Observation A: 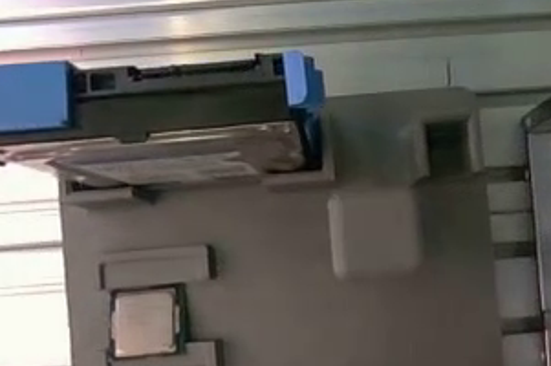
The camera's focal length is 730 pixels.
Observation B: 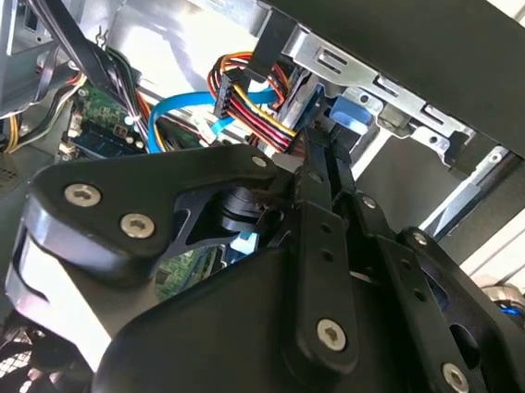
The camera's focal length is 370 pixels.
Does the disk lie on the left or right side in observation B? Right.
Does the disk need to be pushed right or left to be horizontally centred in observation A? Right.
